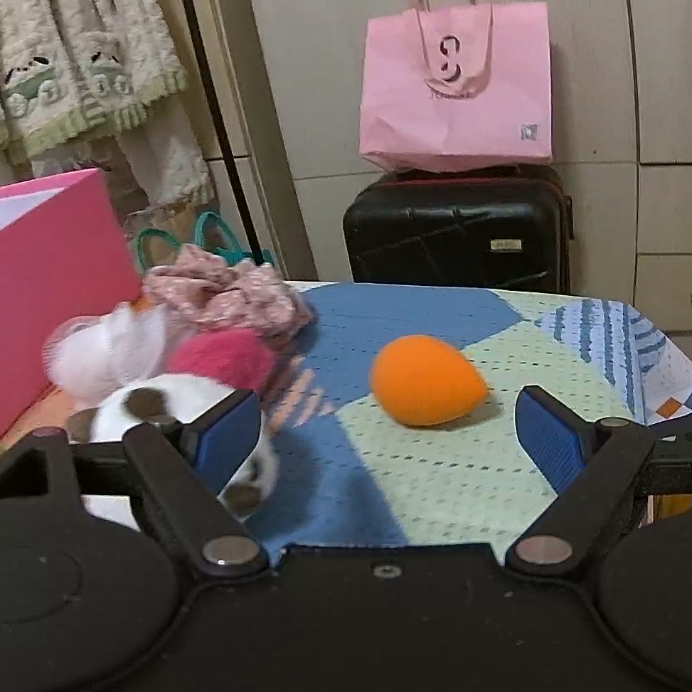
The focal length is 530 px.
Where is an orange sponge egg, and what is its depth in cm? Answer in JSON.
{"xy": [427, 380], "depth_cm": 22.1}
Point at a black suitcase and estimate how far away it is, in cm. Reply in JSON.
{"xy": [455, 230], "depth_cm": 80.7}
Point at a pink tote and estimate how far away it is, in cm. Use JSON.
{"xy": [459, 92], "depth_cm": 79.7}
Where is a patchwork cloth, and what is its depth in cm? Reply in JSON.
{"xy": [466, 469], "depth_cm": 21.1}
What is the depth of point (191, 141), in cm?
126.1
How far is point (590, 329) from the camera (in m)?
0.280
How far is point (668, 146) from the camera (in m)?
0.847
